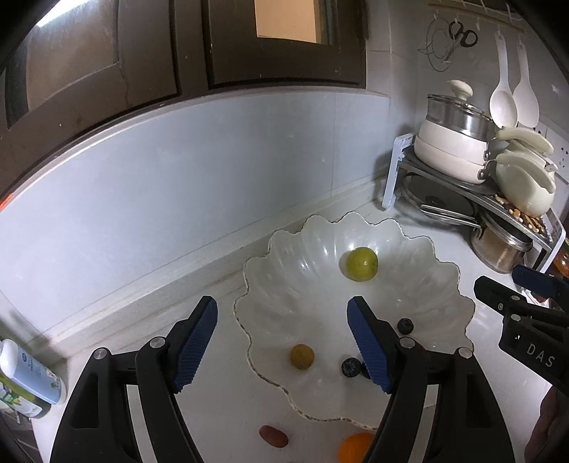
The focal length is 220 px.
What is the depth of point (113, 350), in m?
0.222
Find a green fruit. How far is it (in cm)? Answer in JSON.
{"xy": [362, 259], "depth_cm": 27.8}
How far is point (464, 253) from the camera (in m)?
0.332
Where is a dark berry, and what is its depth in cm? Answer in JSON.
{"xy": [350, 365], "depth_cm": 19.5}
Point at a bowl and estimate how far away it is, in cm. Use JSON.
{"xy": [299, 291], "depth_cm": 28.6}
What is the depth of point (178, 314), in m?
0.279
